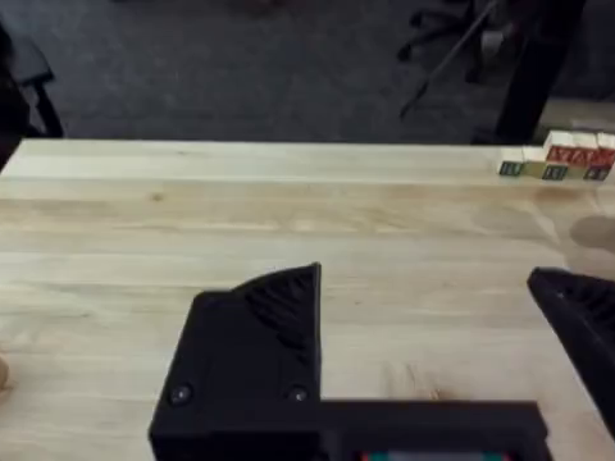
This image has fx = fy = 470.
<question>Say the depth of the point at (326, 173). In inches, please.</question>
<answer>About 27.6 in.</answer>
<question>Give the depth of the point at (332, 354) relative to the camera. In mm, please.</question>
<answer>About 506 mm.</answer>
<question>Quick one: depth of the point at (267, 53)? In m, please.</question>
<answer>About 2.865 m.</answer>
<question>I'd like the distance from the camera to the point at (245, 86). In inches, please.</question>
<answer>About 103.0 in.</answer>
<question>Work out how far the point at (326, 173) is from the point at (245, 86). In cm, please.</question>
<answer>About 207.6 cm.</answer>
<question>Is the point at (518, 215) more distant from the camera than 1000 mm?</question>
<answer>No.</answer>
